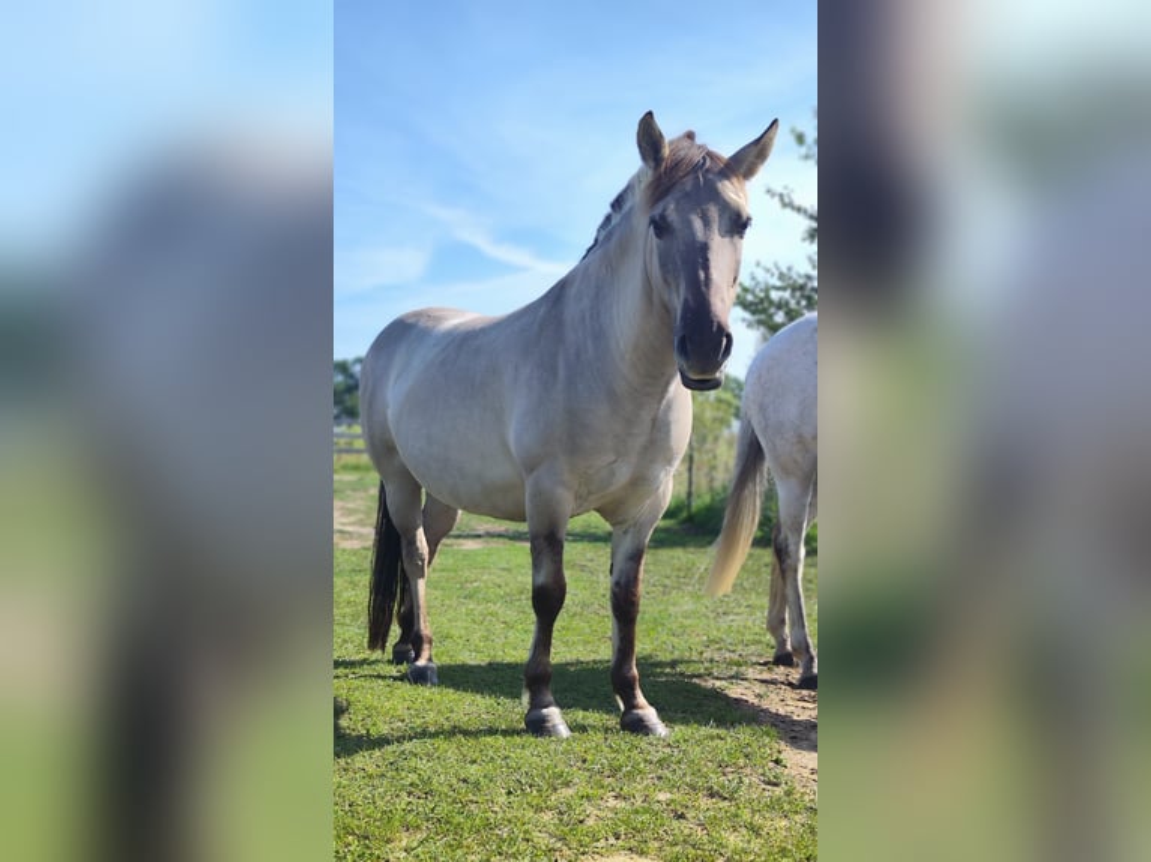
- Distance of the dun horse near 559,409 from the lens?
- roughly 89.0 inches
